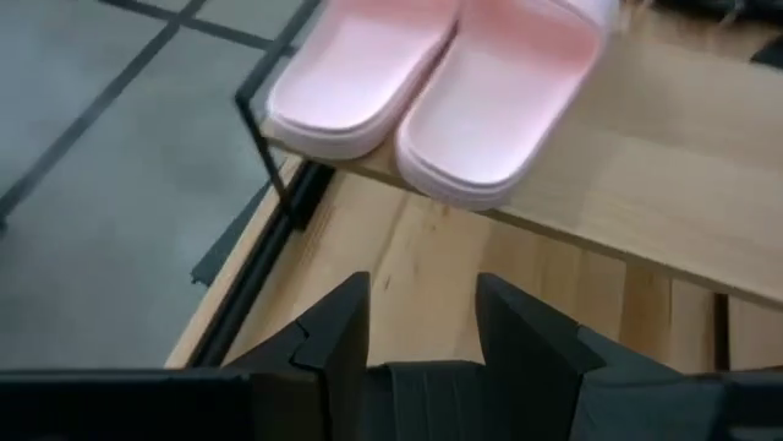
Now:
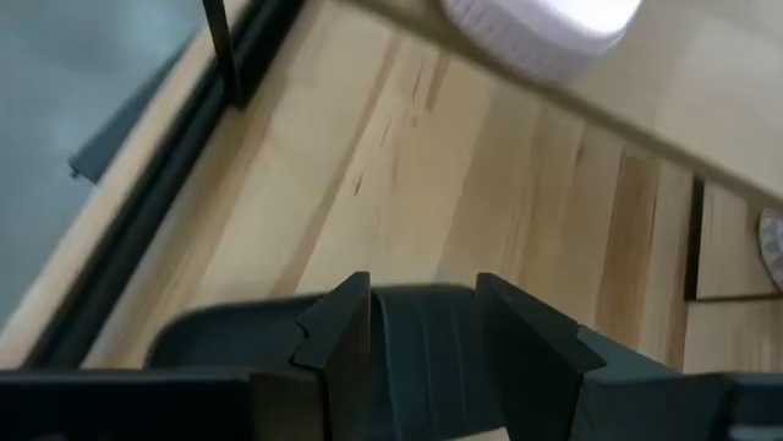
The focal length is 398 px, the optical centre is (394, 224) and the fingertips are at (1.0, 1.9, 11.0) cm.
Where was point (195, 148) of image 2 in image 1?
[272, 257]
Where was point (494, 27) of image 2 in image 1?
[427, 183]
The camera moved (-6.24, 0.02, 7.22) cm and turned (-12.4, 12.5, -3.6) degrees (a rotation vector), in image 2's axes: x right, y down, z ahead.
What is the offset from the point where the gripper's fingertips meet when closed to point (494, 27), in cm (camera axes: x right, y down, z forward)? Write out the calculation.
Same point in image 1: (427, 183)
Lens distortion: small
With the camera's turn undone = (427, 183) rotated by (12.4, -12.5, 3.6) degrees = (344, 91)
Disparity in x = 344 - 494 = -150 px
Pixels from centre = 344 - 394 = -50 px
Depth = (focal length * move right - pixels from centre * move ahead) / disparity = (398 * (-6.24) - (-50) * 7.22) / (-150) = (-2483.52 - (-361)) / (-150) = -2122.52 / (-150) = 14.2 cm
Right of the camera = (x - centre x) * depth / focal length = (494 - 394) * 14.2 / 398 = 3.6 cm
Down from the camera = (y - centre y) * depth / focal length = (27 - 224) * 14.2 / 398 = -7.0 cm
Offset = (right, down, depth) - fingertips = (3.6, -7.0, 14.2) - (1.0, 1.9, 11.0) = (2.6, -8.9, 3.2) cm
Would closing now pinch that exact spot? no
